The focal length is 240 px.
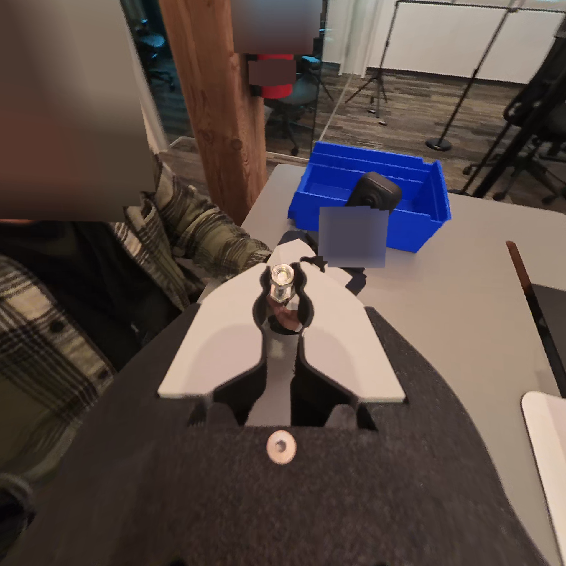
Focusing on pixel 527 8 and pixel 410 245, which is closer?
pixel 410 245

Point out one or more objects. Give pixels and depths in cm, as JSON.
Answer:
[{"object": "grey table", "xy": [429, 306], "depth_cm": 42.9}, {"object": "wooden post", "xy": [214, 107], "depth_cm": 65.2}, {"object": "white slab", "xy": [545, 434], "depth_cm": 31.4}, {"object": "blue bin", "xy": [407, 226], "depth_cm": 45.1}, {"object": "silver nut", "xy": [281, 273], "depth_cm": 13.8}]

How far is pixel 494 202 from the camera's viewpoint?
0.618m

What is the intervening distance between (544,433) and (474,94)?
485.6 cm

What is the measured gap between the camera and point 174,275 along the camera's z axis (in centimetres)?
37.9

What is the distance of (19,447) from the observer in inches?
9.23

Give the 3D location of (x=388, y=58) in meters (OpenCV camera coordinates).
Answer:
(1.673, -3.540, 3.749)

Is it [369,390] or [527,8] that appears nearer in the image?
[369,390]

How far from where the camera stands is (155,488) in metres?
0.043

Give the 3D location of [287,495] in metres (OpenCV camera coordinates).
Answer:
(0.001, 0.038, 0.043)

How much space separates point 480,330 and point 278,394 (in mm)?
358

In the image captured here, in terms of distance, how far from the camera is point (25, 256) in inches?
8.51

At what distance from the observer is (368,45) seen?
3.525 meters

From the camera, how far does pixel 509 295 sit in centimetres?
44.8

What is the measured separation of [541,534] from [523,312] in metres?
0.314

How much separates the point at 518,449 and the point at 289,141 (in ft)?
8.484

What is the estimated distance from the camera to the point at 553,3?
296.6 cm

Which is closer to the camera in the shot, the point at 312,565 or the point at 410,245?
the point at 312,565
